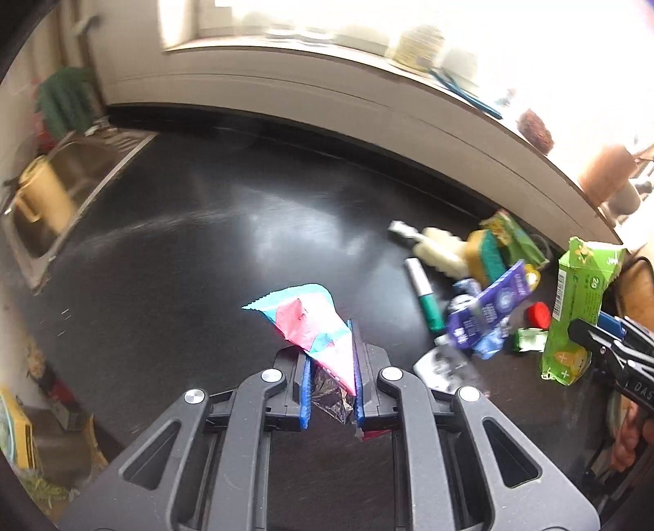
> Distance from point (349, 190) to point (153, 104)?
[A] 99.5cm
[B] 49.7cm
B
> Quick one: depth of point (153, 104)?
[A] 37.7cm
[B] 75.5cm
A
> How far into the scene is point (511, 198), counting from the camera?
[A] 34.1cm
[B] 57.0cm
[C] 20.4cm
A
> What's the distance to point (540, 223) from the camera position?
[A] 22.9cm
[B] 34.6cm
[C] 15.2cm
B
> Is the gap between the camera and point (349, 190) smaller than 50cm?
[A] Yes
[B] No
A
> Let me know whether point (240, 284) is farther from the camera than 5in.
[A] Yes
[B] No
A
